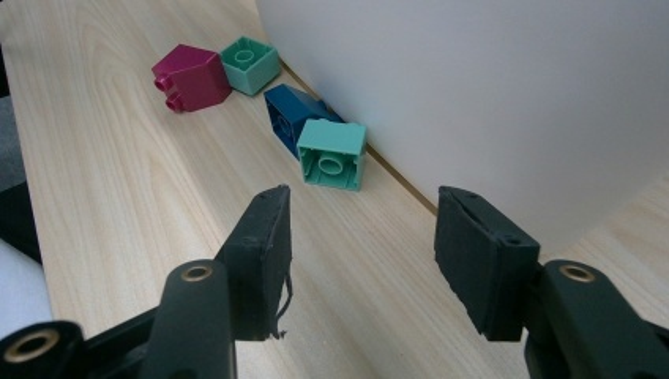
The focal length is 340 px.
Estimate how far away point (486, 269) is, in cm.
7.3
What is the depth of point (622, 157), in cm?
9.3
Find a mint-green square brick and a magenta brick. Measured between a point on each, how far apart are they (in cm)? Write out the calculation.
Mint-green square brick: at (330, 144), depth ≈ 16.7 cm
Magenta brick: at (188, 73), depth ≈ 21.2 cm
Offset across the image ≈ 10.2 cm
Depth offset = 21.2 - 16.7 = 4.5 cm
Total distance = √(offset across the image² + depth offset²) = √(10.2² + 4.5²) = 11.1 cm
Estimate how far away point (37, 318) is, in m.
0.178
